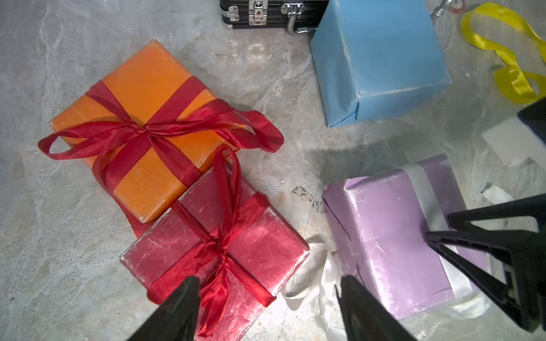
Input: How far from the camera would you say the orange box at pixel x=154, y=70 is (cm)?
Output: 20.4 centimetres
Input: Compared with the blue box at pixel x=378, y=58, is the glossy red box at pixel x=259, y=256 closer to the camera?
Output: yes
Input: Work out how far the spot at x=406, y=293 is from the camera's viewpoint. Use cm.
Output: 19.3 centimetres
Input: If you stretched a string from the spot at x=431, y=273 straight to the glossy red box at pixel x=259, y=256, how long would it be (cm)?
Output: 17.9 centimetres
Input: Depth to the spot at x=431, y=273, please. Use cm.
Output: 19.8 centimetres
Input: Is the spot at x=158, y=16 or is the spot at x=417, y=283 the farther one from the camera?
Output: the spot at x=158, y=16
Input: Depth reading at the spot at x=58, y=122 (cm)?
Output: 18.6 centimetres
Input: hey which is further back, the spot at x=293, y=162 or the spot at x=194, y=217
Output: the spot at x=293, y=162
